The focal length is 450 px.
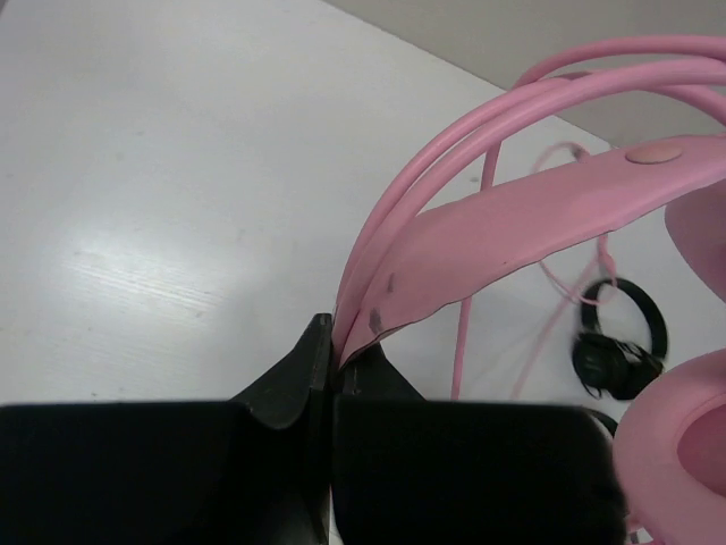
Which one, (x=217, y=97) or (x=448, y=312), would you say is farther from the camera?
(x=448, y=312)

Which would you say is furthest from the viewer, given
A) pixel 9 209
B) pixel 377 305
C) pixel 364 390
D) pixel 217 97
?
pixel 217 97

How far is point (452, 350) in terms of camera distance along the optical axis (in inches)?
23.09

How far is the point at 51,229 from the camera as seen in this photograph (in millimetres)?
462

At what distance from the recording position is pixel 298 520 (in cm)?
7.3

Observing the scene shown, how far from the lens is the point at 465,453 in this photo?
32 mm

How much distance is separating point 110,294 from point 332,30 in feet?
1.372

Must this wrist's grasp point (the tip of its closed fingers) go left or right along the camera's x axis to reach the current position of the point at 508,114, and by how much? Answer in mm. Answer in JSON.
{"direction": "right", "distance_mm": 43}

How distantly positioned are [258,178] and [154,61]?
17.3cm

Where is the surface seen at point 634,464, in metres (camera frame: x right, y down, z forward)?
(0.102, 0.070, 0.165)

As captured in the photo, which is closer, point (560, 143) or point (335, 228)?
point (335, 228)

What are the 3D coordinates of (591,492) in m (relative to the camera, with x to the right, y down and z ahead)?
(0.016, 0.015, 0.030)

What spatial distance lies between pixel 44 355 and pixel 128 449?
1.733 ft

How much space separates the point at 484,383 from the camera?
0.597m

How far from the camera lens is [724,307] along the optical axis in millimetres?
734

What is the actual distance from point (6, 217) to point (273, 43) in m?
0.354

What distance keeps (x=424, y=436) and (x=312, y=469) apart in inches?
1.95

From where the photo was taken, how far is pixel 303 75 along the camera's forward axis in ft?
1.813

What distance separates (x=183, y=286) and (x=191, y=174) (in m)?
0.128

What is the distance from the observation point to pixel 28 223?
457 mm

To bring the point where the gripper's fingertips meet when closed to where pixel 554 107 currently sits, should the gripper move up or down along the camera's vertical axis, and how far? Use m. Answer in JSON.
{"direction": "up", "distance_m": 0.059}

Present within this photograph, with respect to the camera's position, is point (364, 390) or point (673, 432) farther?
point (673, 432)

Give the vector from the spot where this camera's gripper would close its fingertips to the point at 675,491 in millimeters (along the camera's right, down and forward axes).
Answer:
(115, 58, 4)

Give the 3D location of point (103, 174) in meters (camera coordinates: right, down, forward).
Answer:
(-0.282, -0.111, 0.480)

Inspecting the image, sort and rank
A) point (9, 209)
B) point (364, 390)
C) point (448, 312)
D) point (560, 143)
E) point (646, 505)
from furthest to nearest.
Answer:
1. point (560, 143)
2. point (448, 312)
3. point (9, 209)
4. point (646, 505)
5. point (364, 390)

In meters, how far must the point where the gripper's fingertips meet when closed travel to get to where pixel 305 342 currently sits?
0.033

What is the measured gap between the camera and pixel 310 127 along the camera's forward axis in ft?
1.806
